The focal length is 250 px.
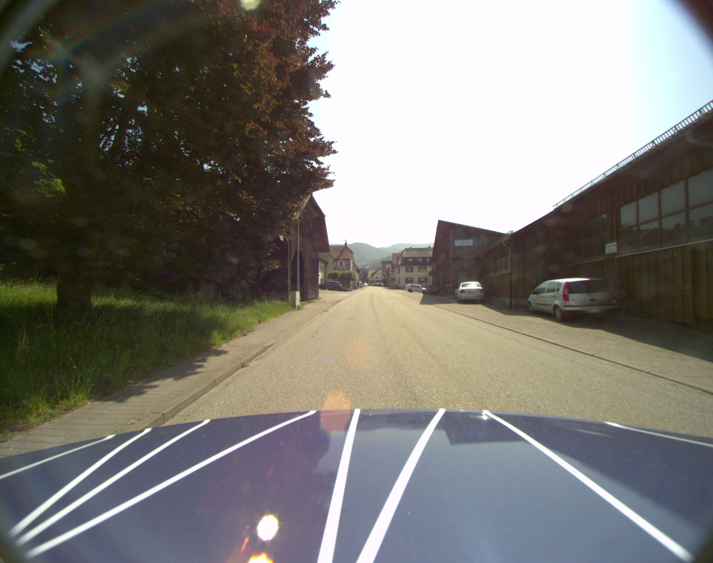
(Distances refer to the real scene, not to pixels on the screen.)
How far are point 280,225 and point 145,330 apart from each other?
3998 mm

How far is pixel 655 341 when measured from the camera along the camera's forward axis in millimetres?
6798

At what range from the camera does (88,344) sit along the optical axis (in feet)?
13.8

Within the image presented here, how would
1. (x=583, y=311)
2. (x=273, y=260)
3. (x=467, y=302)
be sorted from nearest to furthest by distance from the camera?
(x=583, y=311) → (x=273, y=260) → (x=467, y=302)

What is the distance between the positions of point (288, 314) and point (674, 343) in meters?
13.3

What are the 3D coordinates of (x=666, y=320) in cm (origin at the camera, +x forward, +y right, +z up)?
(754, 931, -108)

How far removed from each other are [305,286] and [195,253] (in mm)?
13002

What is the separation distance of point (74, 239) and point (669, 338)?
14104mm

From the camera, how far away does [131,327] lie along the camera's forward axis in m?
5.25

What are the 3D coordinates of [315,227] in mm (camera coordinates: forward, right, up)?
(21677, -3625, 4911)

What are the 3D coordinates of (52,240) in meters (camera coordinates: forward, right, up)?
(4.12, -5.03, 0.71)

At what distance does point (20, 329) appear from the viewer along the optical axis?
4664 mm

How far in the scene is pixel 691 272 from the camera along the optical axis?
6802mm

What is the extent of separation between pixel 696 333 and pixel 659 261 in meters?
2.27

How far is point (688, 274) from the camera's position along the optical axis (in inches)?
270

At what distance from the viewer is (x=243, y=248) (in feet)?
17.4

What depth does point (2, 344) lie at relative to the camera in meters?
3.82

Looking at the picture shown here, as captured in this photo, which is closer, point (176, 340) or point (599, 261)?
point (176, 340)

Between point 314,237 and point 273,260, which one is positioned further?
point 314,237

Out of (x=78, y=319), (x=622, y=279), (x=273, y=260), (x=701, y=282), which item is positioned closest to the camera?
(x=78, y=319)

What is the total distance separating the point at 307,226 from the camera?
1887cm

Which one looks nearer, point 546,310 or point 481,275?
point 546,310

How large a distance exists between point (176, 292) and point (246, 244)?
42.1ft
